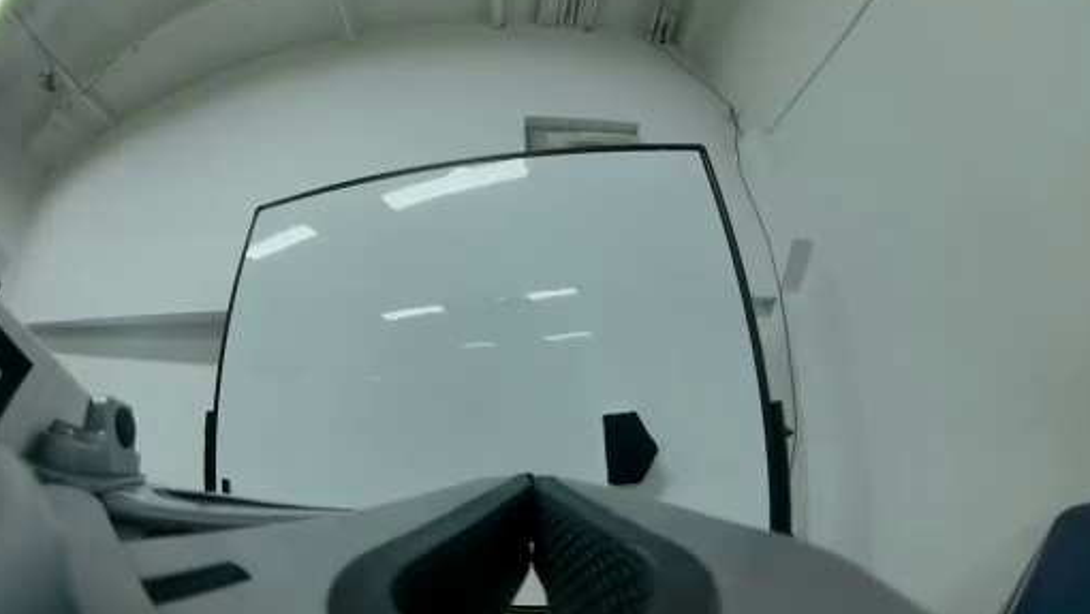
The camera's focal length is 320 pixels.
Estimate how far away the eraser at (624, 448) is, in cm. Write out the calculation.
Actual size ≈ 8.2 cm
Opposite edges: (604, 450), (658, 446)
Apparent size = √((658 - 604)² + (450 - 446)²) = 54 px
Depth = focal length × actual size / apparent size = 320 × 8.2 / 54 = 48.6 cm
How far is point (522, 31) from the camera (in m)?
1.361
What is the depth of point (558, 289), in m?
0.578
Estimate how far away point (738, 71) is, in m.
1.134
